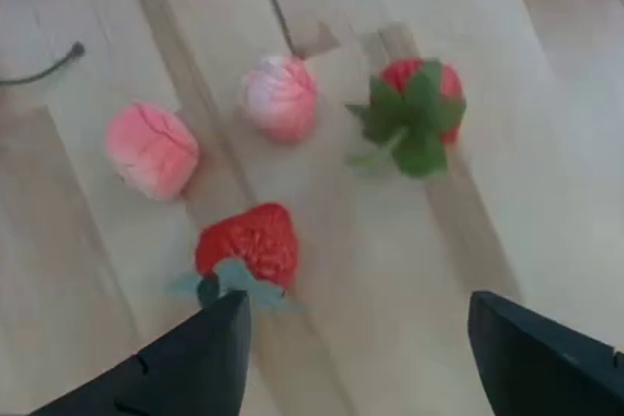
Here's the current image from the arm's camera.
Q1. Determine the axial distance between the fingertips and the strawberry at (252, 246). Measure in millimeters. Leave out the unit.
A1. 43

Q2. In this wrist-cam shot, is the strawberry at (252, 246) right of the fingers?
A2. Nope

